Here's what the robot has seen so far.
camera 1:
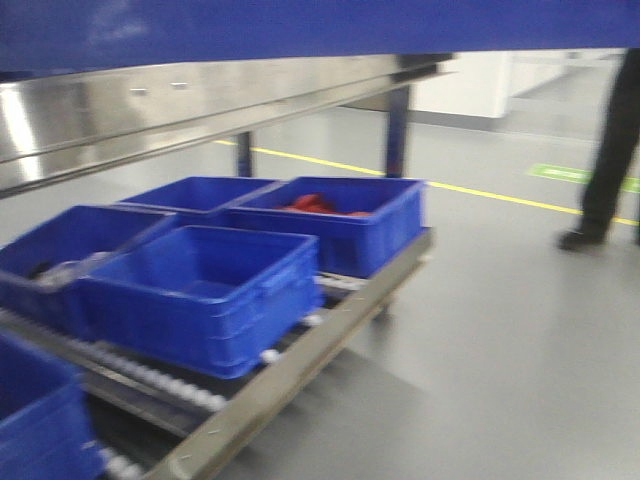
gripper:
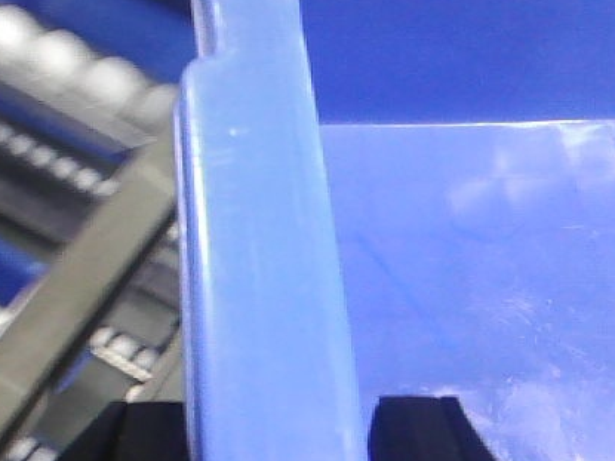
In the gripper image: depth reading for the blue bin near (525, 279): 30.6 centimetres
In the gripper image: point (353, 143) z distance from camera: 32.5 centimetres
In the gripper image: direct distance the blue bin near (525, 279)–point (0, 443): 23.6 centimetres
